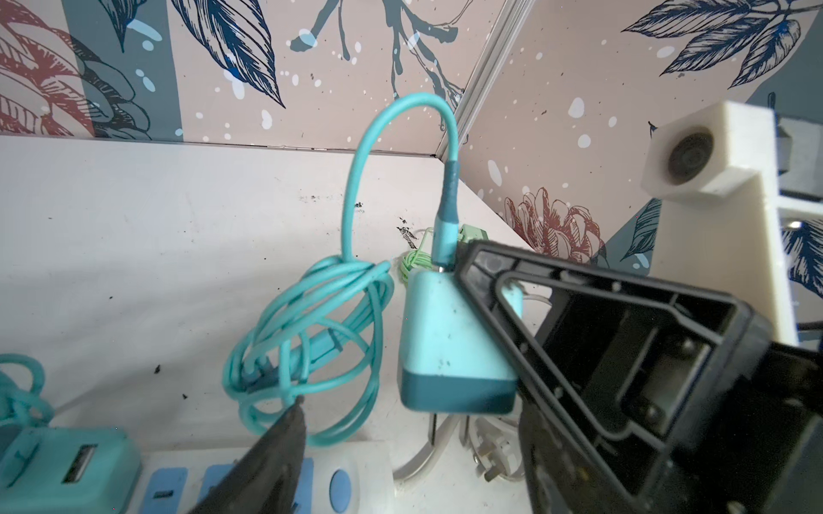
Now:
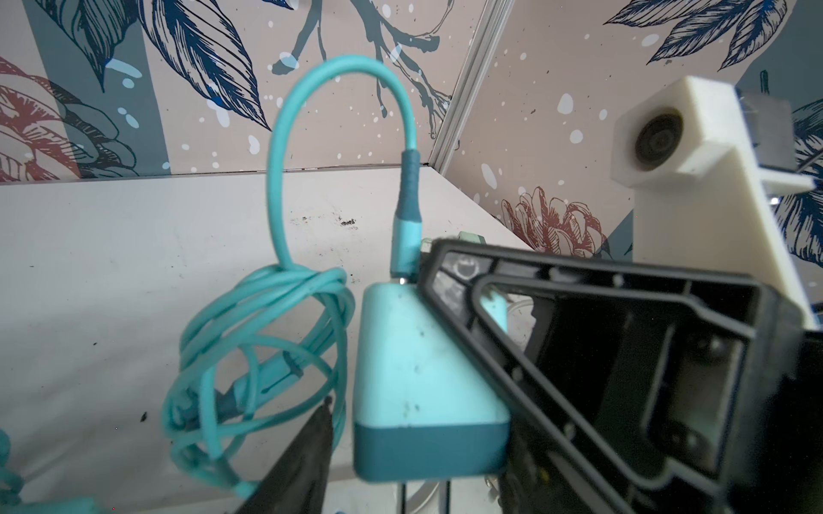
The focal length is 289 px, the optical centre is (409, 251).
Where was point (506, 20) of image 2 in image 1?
[526, 18]
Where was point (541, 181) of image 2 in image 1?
[546, 182]
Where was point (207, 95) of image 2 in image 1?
[224, 65]
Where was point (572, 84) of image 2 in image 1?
[586, 89]
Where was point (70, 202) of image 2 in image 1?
[86, 159]
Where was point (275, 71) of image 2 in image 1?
[293, 47]
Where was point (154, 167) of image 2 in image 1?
[167, 132]
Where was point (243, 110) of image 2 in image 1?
[259, 84]
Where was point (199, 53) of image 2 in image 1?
[220, 22]
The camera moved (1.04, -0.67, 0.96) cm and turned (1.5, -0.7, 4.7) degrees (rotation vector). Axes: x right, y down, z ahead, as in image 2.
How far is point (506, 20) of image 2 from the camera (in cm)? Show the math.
In image 1: (526, 18)
Lens distortion: small, but non-square pixels can throw off triangulation
Estimated depth ≈ 59.6 cm
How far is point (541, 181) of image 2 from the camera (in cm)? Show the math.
In image 1: (546, 182)
Lens distortion: small
Corrected for the turn = (546, 182) rotated by (-1.5, 0.7, -4.7) degrees = (544, 178)
Parallax in x = 544 - 541 = 3 px, too small to triangulate
Estimated depth ≈ 61.7 cm
